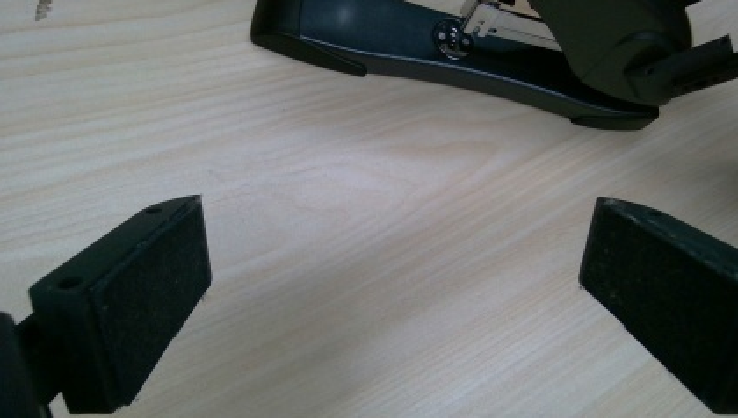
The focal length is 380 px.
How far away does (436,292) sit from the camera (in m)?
0.177

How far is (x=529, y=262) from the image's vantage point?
0.194m

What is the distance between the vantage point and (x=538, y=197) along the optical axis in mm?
208

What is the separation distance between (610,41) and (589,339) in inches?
5.70

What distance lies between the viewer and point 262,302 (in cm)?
15.9

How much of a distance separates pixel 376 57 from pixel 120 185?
134mm

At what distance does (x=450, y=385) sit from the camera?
0.164 m

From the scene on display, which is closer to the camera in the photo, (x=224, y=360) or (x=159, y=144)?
(x=224, y=360)

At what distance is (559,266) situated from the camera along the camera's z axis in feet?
0.646

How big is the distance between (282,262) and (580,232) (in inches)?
6.26

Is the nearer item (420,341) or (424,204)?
(420,341)

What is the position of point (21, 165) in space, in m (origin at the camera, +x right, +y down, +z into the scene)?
(-0.142, -0.018, 0.155)

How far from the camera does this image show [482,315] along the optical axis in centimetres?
17.8

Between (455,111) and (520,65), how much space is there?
44 mm

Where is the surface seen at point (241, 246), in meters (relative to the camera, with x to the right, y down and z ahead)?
(-0.055, 0.016, 0.164)

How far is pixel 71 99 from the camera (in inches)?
6.67

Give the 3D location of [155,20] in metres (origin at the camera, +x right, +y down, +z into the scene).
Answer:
(-0.108, -0.096, 0.192)

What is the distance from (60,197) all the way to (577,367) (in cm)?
24.0

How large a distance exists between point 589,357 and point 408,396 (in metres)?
0.094

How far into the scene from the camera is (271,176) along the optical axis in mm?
178
